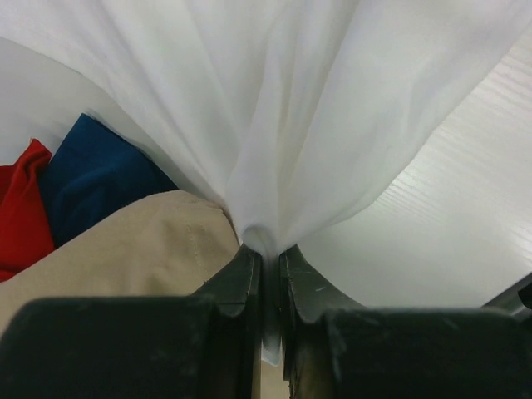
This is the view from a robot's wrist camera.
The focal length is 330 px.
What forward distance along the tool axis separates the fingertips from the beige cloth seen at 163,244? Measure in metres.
About 0.02m, forward only.

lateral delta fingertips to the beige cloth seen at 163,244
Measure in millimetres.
Something like 63mm to the left.

